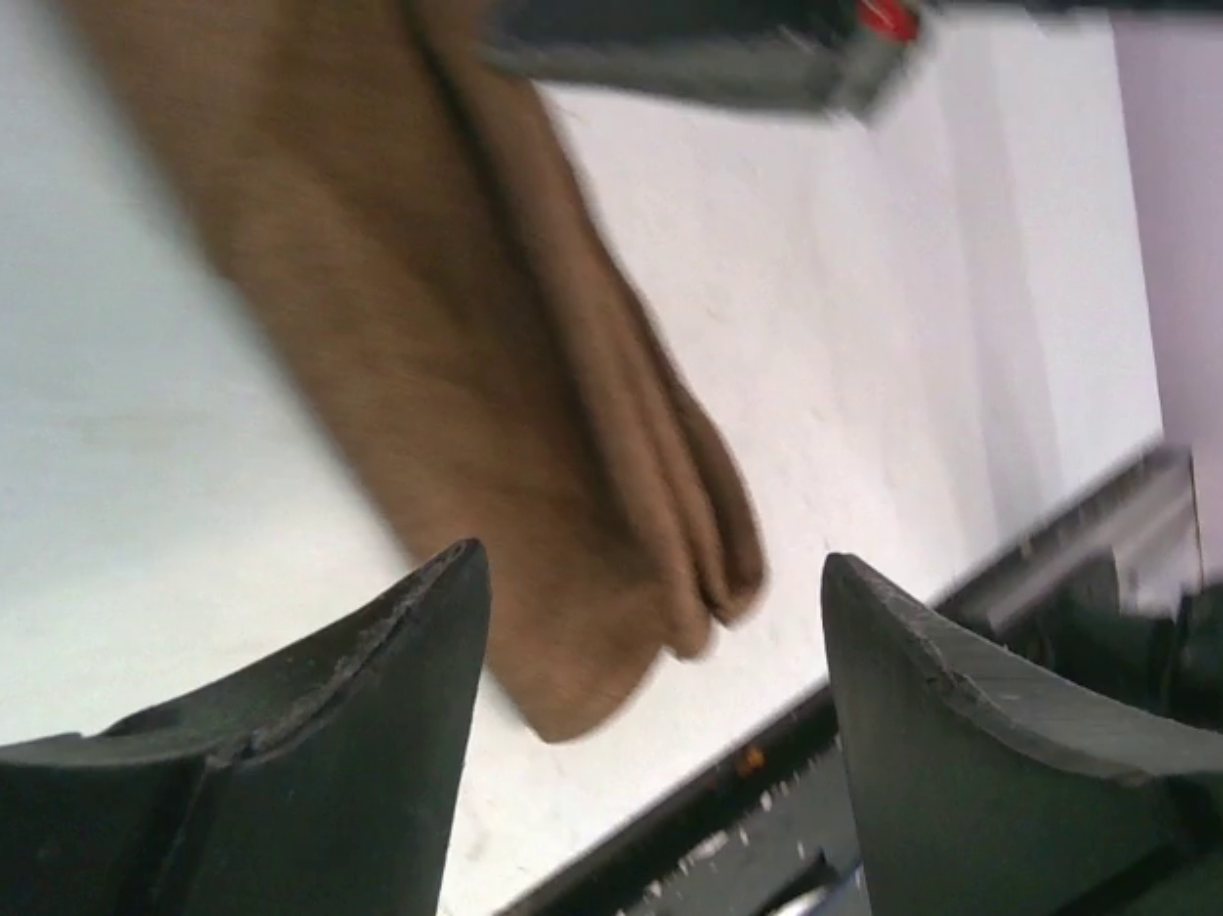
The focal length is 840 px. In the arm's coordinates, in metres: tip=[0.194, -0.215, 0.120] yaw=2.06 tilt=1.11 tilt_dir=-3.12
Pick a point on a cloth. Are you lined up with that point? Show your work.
Cloth: pixel (368, 166)
Going straight down, the gripper lands at: (377, 552)
Gap right in the picture ≈ -0.004 m
Gap up in the picture ≈ 0.109 m
Picture right, in the arm's axes = (cos(yaw), sin(yaw)) = (cos(2.06), sin(2.06)) = (-0.470, 0.883)
Picture up, in the arm's axes = (-sin(yaw), cos(yaw)) = (-0.883, -0.470)
Move = gap right * picture right + gap up * picture up = -0.004 * (-0.470, 0.883) + 0.109 * (-0.883, -0.470) = (-0.094, -0.055) m
New position = tip + move = (0.194, -0.215) + (-0.094, -0.055) = (0.100, -0.270) m
Distance to move = sqrt((-0.094)^2 + (-0.055)^2) = 0.109 m
Lined up (within 0.02 m)? 0.109 >= 0.02, so no
